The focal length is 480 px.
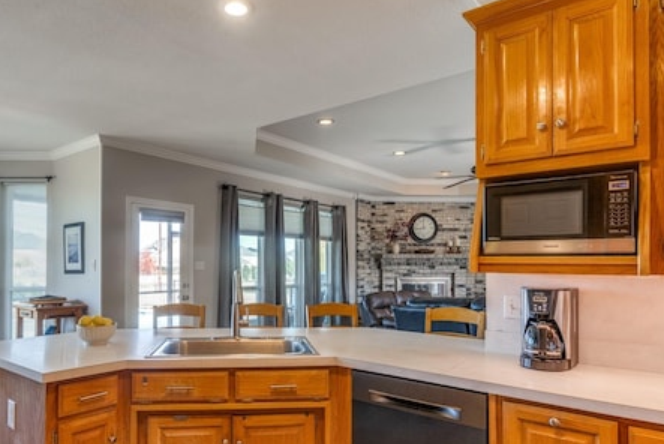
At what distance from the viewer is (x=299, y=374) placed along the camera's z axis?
2180 millimetres

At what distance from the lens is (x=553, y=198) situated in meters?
2.04

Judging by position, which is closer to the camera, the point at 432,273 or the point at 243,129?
the point at 243,129

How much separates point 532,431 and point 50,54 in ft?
10.7

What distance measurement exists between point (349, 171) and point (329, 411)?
5382mm

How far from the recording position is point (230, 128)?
4.62 metres

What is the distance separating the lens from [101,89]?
350cm

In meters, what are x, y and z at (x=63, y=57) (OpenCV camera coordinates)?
(-1.70, -1.03, 2.92)

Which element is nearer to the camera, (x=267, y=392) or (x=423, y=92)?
(x=267, y=392)

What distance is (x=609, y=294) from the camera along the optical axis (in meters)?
2.16

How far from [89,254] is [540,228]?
14.8 feet

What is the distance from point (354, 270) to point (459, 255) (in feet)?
7.02

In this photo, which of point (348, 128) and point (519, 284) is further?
point (348, 128)

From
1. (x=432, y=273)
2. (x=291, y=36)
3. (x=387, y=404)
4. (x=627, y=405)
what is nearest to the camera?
(x=627, y=405)

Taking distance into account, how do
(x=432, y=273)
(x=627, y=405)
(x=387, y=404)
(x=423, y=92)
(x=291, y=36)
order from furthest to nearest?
(x=432, y=273) > (x=423, y=92) > (x=291, y=36) > (x=387, y=404) > (x=627, y=405)

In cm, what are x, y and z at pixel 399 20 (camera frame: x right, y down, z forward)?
(34, -105, 264)

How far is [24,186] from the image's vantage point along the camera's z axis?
214 inches

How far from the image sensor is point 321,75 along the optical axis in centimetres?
337

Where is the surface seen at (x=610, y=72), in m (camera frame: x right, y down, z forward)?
(1.03, -0.55, 1.94)

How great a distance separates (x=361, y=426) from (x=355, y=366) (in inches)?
10.8

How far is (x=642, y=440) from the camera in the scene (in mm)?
1557

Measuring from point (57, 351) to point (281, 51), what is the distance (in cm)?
211

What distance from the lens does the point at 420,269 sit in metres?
9.29
